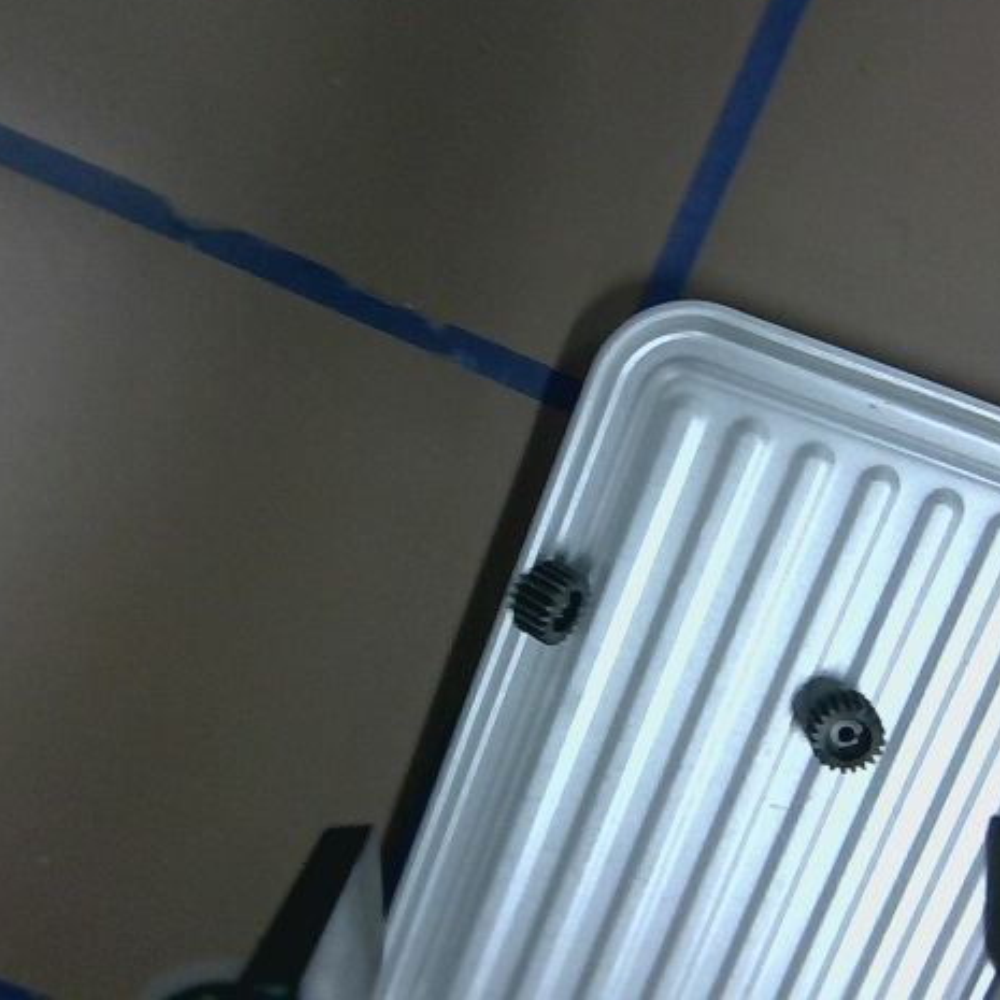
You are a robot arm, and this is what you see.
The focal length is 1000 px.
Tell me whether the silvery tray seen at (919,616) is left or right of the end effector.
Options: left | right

right

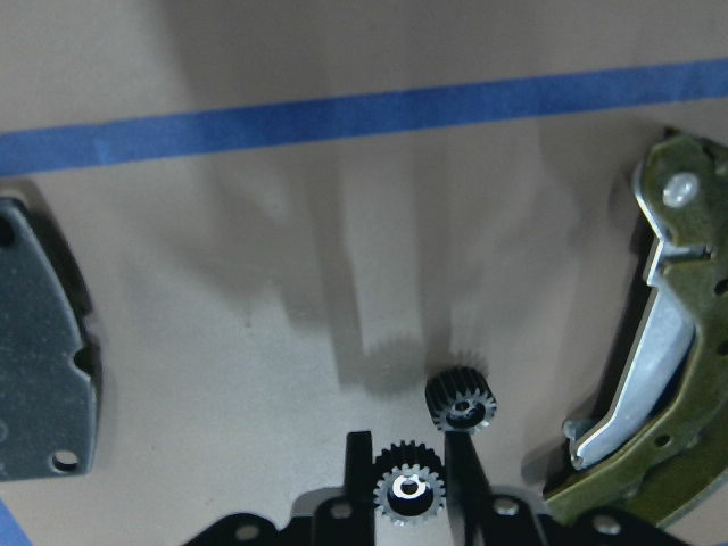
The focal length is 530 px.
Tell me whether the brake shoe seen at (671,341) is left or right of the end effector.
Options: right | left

right

